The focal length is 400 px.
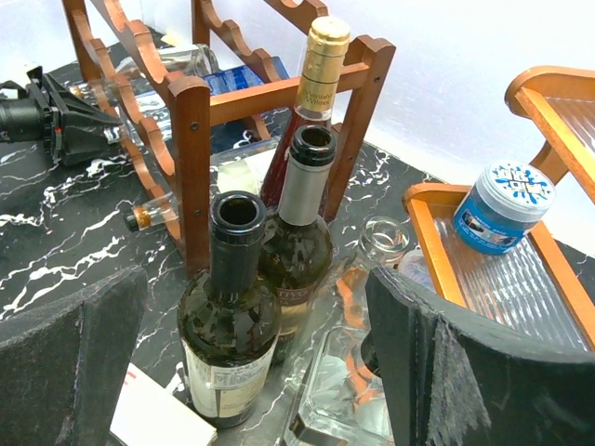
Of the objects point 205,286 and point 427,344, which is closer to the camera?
point 427,344

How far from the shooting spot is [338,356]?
0.888 ft

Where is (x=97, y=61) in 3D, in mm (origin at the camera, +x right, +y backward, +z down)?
(-270, -529, -217)

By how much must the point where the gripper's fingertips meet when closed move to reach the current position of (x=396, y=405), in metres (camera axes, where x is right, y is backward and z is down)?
(0.043, 0.032, 0.034)

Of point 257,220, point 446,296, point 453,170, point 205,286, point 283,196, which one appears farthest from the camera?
point 453,170

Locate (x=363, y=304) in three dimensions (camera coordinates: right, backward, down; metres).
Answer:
(0.046, -0.291, 0.058)

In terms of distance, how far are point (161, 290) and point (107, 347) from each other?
39.2 cm

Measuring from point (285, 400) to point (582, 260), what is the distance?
515 millimetres

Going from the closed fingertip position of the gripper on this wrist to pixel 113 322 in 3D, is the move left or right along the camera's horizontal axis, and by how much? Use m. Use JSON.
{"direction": "left", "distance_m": 0.039}

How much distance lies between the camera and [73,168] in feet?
1.915

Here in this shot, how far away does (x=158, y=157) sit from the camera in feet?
1.427

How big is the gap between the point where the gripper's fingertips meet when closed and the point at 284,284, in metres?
0.168

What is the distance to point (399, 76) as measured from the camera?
2.200ft

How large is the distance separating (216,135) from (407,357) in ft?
2.056

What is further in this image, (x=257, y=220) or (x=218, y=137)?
(x=218, y=137)

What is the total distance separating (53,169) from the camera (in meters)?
0.575

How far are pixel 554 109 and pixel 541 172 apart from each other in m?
0.073

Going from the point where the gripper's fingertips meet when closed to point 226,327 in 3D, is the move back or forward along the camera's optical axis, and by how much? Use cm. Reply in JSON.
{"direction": "forward", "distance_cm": 10.5}

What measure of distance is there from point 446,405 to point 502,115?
63.8 cm

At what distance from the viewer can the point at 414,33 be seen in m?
0.622

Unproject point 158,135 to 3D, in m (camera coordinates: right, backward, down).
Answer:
(-0.155, -0.442, -0.098)

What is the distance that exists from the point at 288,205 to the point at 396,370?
17.8cm

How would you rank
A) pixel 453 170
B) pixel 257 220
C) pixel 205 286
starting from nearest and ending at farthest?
pixel 257 220 → pixel 205 286 → pixel 453 170

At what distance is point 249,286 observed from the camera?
0.790 ft

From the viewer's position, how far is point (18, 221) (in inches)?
20.03

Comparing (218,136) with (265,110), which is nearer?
(265,110)

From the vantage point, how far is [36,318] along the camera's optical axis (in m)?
0.088
